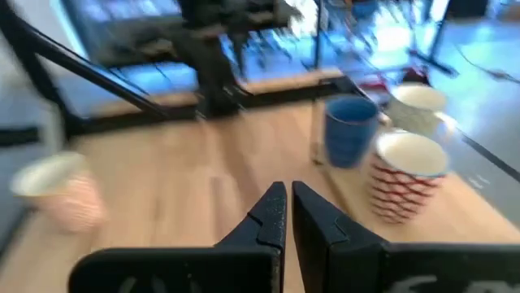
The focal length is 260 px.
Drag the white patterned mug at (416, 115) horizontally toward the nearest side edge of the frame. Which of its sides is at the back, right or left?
left

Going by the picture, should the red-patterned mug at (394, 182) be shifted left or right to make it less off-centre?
left

